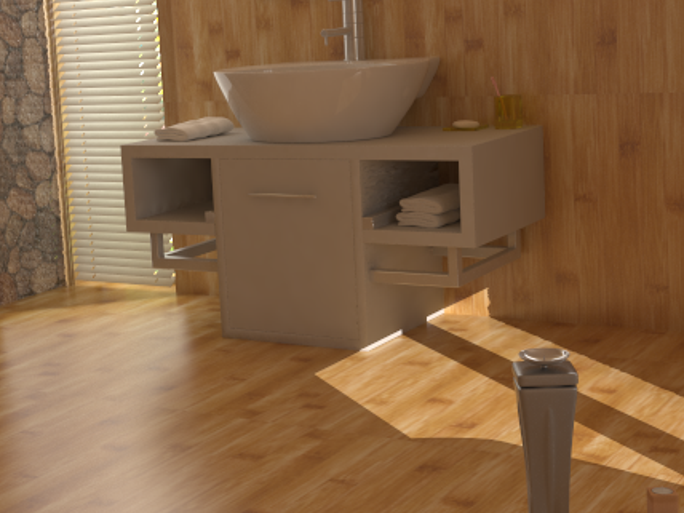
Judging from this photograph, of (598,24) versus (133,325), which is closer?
(598,24)

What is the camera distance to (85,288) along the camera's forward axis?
499 centimetres

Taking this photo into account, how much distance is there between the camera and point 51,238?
194 inches

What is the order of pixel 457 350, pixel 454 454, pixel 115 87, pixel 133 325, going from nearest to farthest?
1. pixel 454 454
2. pixel 457 350
3. pixel 133 325
4. pixel 115 87

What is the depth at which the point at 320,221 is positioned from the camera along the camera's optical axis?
394 centimetres

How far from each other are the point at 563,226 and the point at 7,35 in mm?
1950

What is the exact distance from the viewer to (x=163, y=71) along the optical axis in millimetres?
4703

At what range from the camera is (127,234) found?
194 inches

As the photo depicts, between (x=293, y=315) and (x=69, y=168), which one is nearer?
(x=293, y=315)

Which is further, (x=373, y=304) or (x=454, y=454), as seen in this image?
(x=373, y=304)

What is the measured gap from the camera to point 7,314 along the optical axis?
462 centimetres

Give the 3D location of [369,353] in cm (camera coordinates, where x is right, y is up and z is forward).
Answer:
(7, -27, 392)

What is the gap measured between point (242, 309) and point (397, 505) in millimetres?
1452

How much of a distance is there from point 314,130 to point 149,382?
842 millimetres

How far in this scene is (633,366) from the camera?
3.69 m

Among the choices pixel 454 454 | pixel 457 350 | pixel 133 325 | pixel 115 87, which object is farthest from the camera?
pixel 115 87

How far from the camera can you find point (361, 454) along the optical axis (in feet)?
10.1

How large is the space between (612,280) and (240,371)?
110 centimetres

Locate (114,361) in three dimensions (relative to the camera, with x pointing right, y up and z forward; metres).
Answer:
(-0.64, -0.30, 3.94)

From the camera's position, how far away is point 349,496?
282cm

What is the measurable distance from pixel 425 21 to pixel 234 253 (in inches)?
35.1

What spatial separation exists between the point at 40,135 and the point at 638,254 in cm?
207

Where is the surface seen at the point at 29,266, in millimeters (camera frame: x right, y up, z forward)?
(-1083, -34, 4841)
